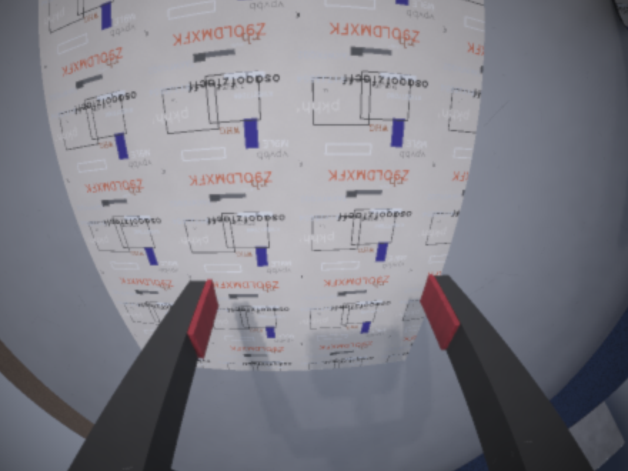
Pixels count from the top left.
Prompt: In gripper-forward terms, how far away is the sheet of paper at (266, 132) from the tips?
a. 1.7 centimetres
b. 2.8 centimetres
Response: b.

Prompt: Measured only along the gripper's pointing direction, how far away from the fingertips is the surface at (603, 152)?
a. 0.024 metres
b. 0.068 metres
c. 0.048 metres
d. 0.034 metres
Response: d.

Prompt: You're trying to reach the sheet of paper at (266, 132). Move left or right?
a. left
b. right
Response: a.

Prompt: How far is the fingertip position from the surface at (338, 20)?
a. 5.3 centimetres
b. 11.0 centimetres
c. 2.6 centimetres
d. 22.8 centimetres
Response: b.

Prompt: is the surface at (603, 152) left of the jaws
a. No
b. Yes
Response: a.

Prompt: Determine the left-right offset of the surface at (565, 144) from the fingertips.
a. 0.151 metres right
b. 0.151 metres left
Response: a.

